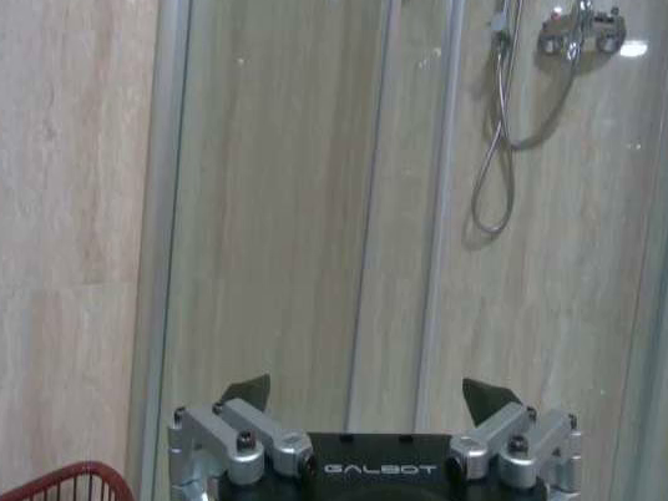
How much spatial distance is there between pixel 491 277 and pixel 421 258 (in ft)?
0.66

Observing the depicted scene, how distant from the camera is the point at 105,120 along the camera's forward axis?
597 millimetres

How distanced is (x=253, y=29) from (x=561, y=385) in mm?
996

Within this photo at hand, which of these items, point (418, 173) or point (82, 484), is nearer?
point (82, 484)

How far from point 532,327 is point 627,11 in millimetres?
658

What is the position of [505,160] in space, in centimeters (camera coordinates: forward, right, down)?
(114.7, 49.3, -19.5)

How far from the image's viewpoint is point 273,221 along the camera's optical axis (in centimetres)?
57.9

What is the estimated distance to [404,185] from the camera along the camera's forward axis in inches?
45.54

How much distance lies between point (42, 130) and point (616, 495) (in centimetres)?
121.2

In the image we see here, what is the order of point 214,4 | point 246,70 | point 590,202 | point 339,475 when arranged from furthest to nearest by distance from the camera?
point 590,202 > point 214,4 > point 246,70 > point 339,475

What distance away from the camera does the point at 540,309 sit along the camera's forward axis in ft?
3.56

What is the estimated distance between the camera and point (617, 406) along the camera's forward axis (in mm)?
975

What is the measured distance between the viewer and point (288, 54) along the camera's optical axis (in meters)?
0.57

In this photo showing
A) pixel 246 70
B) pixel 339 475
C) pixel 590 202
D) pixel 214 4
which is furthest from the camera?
pixel 590 202

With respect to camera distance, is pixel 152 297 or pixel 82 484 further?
pixel 152 297

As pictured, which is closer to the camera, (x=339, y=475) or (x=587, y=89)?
(x=339, y=475)

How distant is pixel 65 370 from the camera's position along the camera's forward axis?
0.59 m

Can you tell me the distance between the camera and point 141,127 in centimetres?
64.1

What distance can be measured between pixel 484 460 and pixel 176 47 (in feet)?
2.21

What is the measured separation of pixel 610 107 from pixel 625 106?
0.03 m

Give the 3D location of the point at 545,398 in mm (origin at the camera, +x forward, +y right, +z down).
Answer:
(1057, 564, 295)

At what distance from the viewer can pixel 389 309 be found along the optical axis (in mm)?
1210

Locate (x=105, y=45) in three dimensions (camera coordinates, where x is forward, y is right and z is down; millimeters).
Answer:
(587, -324, -219)
